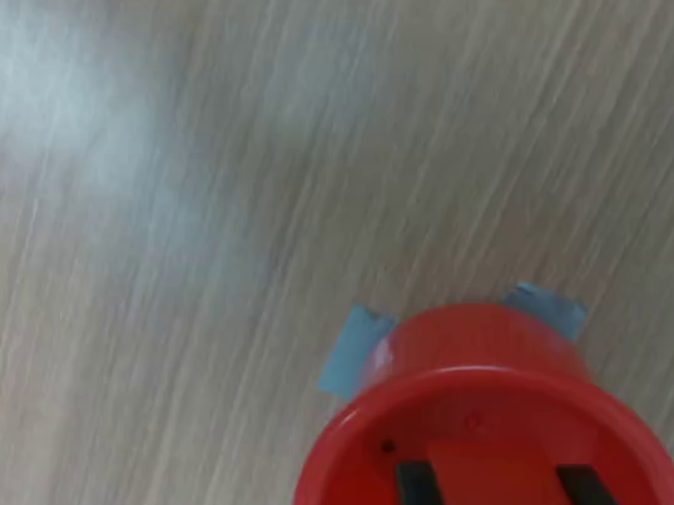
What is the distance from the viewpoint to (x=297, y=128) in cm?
24.1

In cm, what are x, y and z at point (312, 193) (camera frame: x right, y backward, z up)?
(-0.8, -24.6, 1.9)

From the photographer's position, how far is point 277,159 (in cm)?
24.4

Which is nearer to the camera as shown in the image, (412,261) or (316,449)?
(316,449)

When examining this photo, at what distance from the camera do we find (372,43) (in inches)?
9.11

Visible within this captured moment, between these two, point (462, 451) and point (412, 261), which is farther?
point (412, 261)

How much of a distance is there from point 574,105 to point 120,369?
6.86 inches

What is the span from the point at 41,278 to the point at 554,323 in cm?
17.2

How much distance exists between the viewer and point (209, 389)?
10.55 inches

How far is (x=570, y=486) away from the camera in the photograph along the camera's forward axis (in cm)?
14.5

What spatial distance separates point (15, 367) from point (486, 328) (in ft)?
0.557

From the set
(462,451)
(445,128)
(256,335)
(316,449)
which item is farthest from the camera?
(256,335)

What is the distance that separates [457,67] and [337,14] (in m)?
0.040

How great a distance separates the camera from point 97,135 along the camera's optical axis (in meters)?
0.250

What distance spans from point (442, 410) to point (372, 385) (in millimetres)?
69

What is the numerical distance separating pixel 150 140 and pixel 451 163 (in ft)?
0.317

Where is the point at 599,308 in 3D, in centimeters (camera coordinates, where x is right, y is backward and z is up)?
(8.3, -24.3, -1.8)

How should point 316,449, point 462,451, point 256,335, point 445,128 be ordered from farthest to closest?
point 256,335 > point 445,128 > point 316,449 > point 462,451

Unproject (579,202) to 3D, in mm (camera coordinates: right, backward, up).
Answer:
(74, -235, 15)

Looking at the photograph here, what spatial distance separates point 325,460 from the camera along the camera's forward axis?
0.628 feet

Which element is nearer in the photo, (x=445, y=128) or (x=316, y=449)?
(x=316, y=449)

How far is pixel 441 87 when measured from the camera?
0.762 feet

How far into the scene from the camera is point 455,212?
9.49 inches
